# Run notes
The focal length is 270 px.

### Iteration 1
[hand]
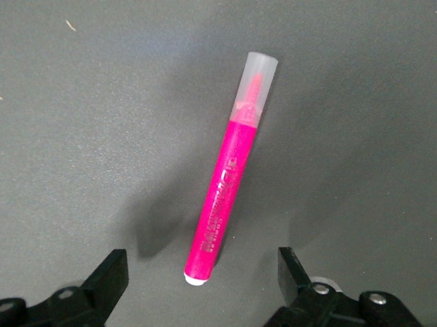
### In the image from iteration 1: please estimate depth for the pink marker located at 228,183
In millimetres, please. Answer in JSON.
{"answer_mm": 145}


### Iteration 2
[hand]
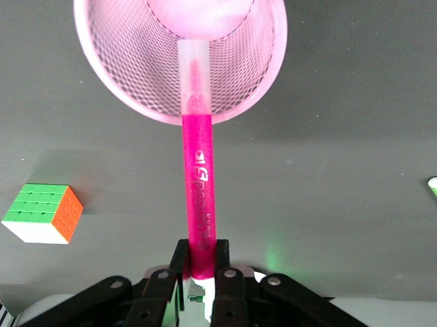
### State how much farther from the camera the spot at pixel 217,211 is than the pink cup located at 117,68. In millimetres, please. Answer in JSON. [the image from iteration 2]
{"answer_mm": 272}

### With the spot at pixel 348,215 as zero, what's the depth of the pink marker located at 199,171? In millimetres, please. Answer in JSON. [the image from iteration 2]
{"answer_mm": -273}

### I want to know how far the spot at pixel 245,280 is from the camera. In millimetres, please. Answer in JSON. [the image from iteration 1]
{"answer_mm": 171}

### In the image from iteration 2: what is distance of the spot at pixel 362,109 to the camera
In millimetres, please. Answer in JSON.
{"answer_mm": 255}

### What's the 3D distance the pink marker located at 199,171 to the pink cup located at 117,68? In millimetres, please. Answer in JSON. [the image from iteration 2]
{"answer_mm": 68}

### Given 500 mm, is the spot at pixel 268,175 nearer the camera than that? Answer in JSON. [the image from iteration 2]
{"answer": true}

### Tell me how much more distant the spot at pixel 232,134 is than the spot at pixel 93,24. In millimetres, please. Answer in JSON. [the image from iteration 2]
{"answer_mm": 168}

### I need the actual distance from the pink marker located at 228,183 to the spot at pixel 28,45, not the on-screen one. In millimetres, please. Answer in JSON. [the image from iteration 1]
{"answer_mm": 127}

